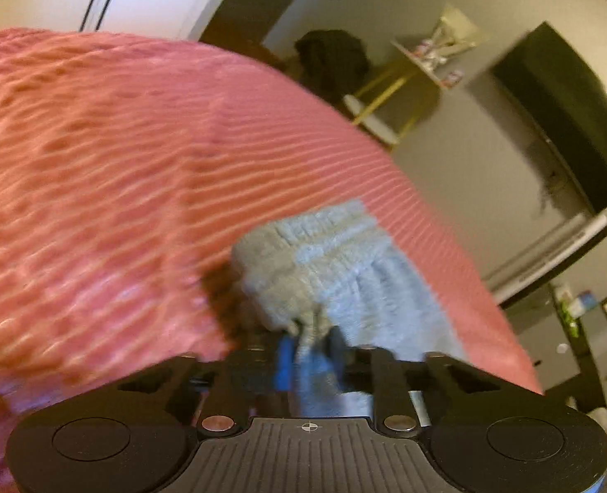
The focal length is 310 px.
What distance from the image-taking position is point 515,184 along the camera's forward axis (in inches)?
53.70

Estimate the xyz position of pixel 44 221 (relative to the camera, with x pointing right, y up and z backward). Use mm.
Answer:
(-149, 16, -133)

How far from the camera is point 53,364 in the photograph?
3.92 inches

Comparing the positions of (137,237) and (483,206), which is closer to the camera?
(137,237)

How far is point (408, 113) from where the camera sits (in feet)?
5.188

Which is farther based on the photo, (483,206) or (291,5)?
(291,5)

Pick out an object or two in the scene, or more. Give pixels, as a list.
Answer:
- pants [332,267]

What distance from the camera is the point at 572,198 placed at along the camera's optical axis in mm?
1168

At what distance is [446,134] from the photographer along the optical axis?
1525 millimetres

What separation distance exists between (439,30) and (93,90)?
4.983ft

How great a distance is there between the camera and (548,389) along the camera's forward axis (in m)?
1.035

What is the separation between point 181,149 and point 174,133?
21 mm

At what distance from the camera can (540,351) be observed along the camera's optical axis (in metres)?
1.048

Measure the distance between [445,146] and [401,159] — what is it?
0.282 metres

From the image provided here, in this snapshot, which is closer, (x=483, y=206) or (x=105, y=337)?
(x=105, y=337)

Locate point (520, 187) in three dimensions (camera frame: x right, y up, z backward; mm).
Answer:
(1152, 328, -1351)

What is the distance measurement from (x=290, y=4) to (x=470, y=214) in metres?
1.955

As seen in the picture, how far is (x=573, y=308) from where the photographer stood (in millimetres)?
1141
